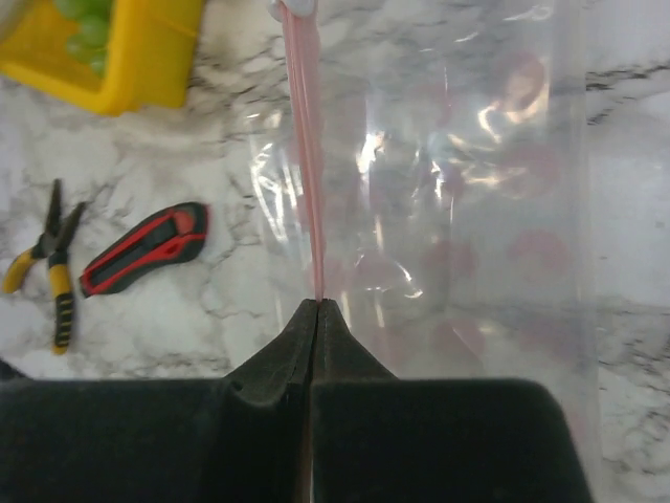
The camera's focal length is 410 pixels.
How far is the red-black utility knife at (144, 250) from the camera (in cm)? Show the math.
Physical size ≈ 3.4 cm
Endpoints: (134, 227), (153, 270)
Size in pixels = sqrt((153 - 134)^2 + (270 - 227)^2) = 47 px
Distance = focal length * physical size / size in pixels = 410 * 3.4 / 47 = 29.7 cm
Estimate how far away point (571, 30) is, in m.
0.175
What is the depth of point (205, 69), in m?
0.277
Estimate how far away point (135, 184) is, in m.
0.324
